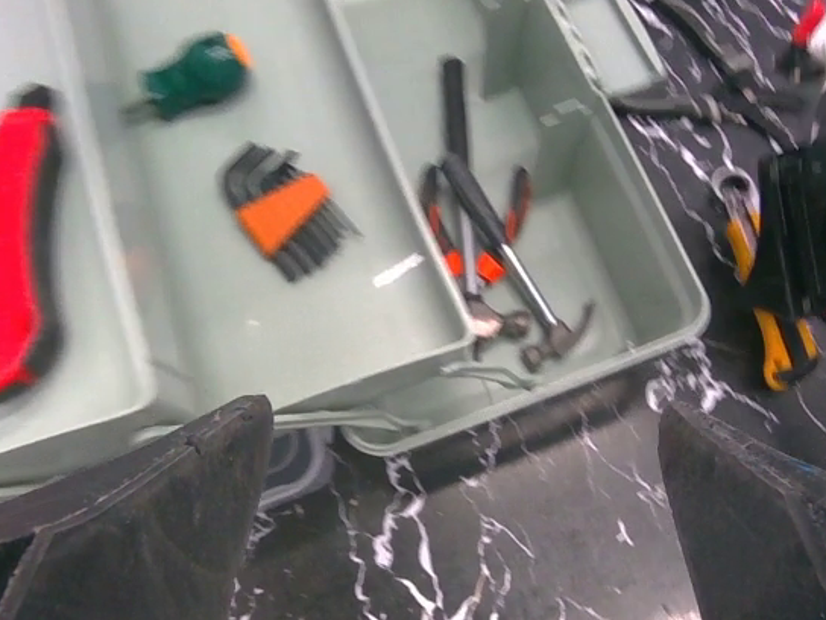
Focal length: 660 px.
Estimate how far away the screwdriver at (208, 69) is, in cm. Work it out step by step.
Real size ≈ 6.2 cm
Edge pixels: (146, 94), (246, 54)
Size in the image = √((246 − 146)² + (94 − 54)²) = 108 px
Depth = focal length × real size / size in the image = 660 × 6.2 / 108 = 37.9 cm
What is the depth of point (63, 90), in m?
0.320
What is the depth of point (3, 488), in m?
0.250
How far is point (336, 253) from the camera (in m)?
0.360
